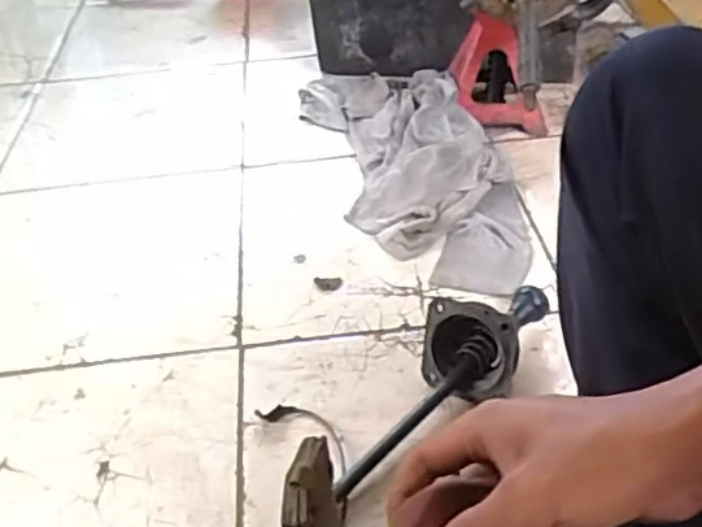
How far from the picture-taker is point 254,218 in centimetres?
106.1

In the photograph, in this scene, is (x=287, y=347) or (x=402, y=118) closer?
(x=287, y=347)

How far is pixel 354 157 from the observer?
115.5 centimetres

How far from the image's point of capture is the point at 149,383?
32.46 inches

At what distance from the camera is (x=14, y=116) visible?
4.116ft

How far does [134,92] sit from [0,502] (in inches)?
32.59

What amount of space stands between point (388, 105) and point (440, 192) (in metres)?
0.226

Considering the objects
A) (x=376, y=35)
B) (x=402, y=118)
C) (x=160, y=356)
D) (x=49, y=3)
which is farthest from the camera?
(x=49, y=3)

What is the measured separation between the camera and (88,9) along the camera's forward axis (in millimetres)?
1597

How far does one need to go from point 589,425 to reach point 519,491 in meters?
0.042

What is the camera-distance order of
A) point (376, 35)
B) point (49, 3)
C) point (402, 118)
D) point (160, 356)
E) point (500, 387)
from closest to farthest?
1. point (500, 387)
2. point (160, 356)
3. point (402, 118)
4. point (376, 35)
5. point (49, 3)

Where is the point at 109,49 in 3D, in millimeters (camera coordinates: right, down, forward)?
(-470, -416, 1458)

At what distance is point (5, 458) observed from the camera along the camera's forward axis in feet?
2.442

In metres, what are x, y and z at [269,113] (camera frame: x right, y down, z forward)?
(-0.139, -0.255, 1.274)

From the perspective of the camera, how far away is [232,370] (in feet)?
2.728

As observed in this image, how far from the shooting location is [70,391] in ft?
2.655

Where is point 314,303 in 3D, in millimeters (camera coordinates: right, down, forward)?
(-44, 48, 913)

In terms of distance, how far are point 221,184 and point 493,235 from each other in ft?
1.406

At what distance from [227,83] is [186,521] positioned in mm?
905

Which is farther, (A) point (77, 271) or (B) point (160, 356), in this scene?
(A) point (77, 271)

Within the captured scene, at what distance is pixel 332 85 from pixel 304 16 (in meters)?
0.345

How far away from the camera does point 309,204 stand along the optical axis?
3.515 feet

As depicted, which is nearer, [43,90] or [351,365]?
[351,365]
